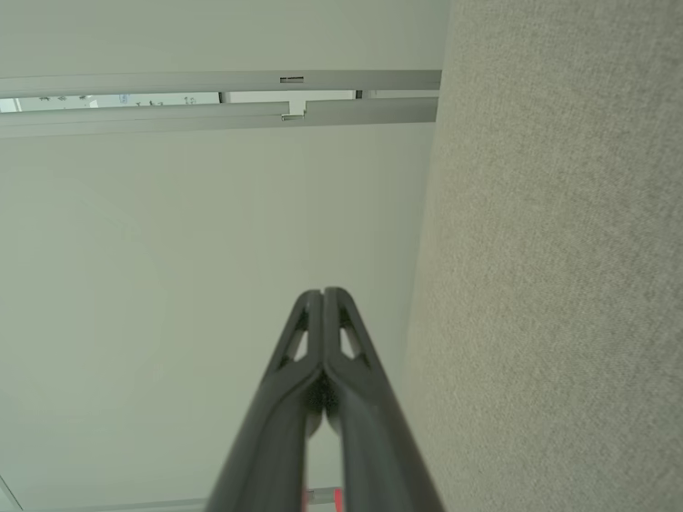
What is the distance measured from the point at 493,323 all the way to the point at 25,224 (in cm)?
76.8

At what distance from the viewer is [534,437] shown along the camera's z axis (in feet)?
0.79

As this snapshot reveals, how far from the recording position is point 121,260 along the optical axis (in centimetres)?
77.3

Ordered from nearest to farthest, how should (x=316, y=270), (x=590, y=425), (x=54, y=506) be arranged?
(x=590, y=425) < (x=316, y=270) < (x=54, y=506)

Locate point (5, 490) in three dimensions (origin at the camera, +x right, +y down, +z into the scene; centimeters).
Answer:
(-84.5, 59.2, 103.1)

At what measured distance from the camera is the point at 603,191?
0.610 feet

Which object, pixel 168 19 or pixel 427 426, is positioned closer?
pixel 427 426

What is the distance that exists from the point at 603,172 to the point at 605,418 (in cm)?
10.0

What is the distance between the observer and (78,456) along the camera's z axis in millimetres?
1004

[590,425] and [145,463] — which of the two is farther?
[145,463]

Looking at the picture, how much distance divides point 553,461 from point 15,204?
32.25 inches

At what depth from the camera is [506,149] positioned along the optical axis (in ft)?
0.86

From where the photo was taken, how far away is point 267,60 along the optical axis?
0.65 metres

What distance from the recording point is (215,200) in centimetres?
74.4

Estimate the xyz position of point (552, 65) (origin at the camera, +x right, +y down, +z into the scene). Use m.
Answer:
(0.098, -0.089, 0.216)

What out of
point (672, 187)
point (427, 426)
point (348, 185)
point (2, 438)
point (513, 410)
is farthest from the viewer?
point (2, 438)

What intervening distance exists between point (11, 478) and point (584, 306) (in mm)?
1346

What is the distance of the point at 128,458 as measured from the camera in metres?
1.03

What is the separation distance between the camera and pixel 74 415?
940mm

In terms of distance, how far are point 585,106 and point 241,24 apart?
1.831 feet

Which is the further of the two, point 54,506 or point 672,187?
point 54,506

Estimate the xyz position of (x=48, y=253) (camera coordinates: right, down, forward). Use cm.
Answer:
(-51.4, -0.5, 74.7)

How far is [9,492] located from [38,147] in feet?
3.07
